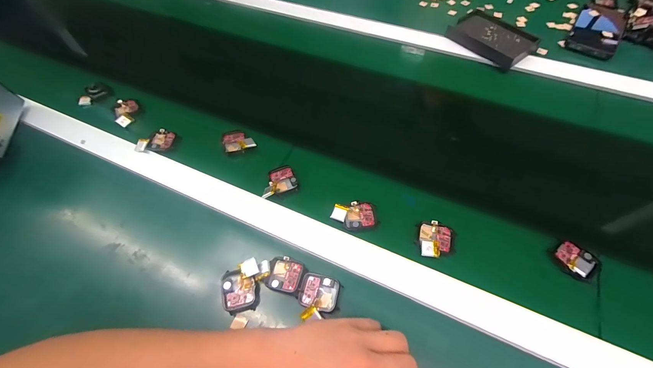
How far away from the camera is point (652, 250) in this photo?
0.67 m

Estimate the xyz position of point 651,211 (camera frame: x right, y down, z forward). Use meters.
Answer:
(0.742, 0.062, 0.676)

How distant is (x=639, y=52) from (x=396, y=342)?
0.68m

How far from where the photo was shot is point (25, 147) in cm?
45.5

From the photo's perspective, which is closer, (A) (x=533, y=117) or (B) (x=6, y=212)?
(B) (x=6, y=212)

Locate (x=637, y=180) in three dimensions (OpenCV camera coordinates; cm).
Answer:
(79.2, -0.9, 75.1)

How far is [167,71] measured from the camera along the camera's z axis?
906 millimetres

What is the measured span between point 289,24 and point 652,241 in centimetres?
102.3

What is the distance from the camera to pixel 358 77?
974mm

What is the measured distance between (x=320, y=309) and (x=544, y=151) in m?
0.93

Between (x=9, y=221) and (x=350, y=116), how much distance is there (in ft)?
2.89

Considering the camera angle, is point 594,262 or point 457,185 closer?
point 594,262

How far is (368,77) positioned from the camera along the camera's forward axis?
98.4 centimetres

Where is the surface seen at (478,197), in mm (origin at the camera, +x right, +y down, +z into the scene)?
(527, 47, 1016)

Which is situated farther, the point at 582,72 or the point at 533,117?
the point at 533,117

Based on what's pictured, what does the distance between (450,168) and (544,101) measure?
33.0 centimetres

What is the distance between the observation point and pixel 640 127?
74.5cm

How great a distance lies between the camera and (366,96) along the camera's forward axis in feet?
3.33

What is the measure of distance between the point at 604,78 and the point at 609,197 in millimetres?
457

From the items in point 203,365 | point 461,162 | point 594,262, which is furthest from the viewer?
point 461,162

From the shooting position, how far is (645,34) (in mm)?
546

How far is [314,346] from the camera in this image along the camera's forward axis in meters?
0.25

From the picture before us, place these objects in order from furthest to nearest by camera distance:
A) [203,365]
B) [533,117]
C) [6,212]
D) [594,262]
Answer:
[533,117] → [6,212] → [594,262] → [203,365]
